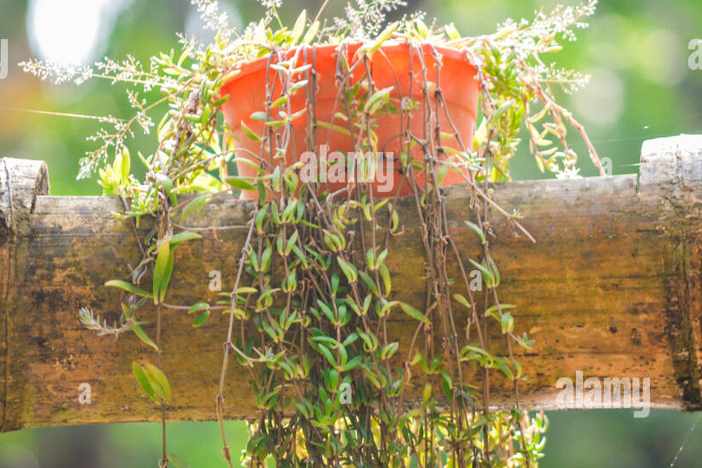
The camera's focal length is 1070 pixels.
the orange plastic flower pot at column 334, row 106 overall length: 155 millimetres
length (the pot rim at column 349, row 49): 154 millimetres
the orange plastic flower pot at column 334, row 106 camera range: 661 millimetres
